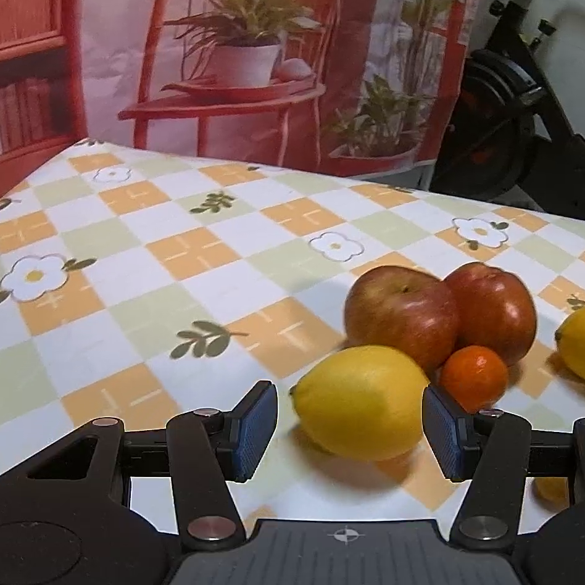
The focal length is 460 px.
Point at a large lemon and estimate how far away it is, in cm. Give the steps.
Position in the image: (358, 402)
Edges: (351, 457), (364, 345)
Size in the image = sqrt((364 - 351)^2 + (457 - 345)^2) = 113 px
Actual size: about 5.2 cm
Distance from the camera = focal length * actual size / size in the image = 460 * 5.2 / 113 = 21.2 cm
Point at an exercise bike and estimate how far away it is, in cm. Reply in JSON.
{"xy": [492, 151], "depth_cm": 135.9}
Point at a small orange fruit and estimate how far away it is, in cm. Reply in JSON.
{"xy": [474, 374], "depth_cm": 23.7}
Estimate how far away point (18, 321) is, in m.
0.25
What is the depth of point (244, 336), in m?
0.28
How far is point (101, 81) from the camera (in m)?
0.62
